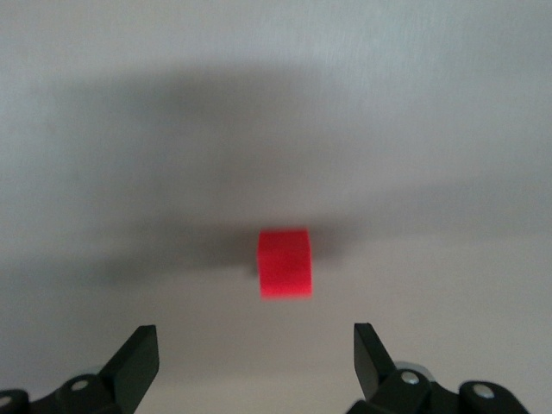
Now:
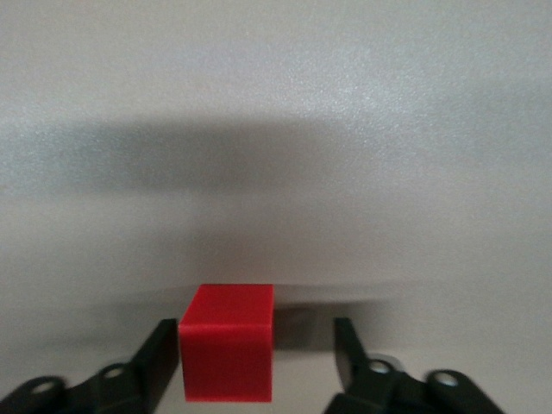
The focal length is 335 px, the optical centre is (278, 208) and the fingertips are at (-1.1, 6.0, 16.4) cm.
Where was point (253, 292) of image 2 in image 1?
[296, 240]
